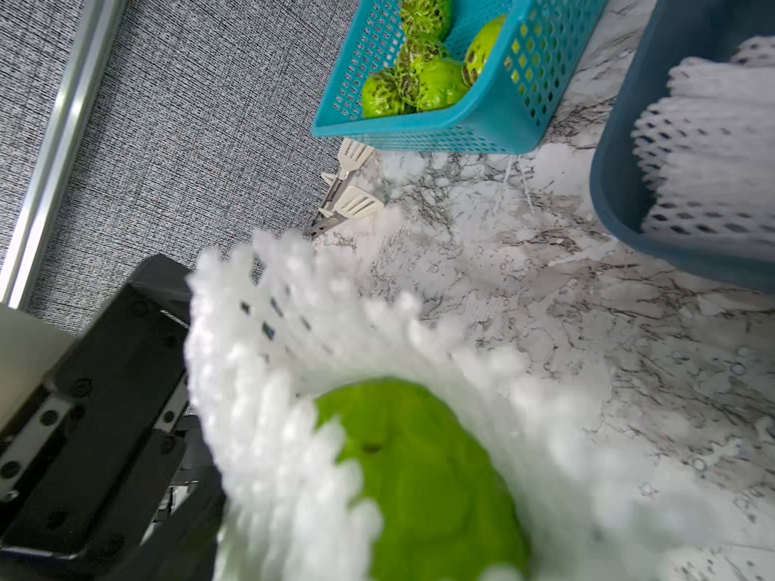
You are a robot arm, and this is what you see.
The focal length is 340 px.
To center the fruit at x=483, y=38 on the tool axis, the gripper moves 7.7 cm right and 13.8 cm up.
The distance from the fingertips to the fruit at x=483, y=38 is 31.1 cm.
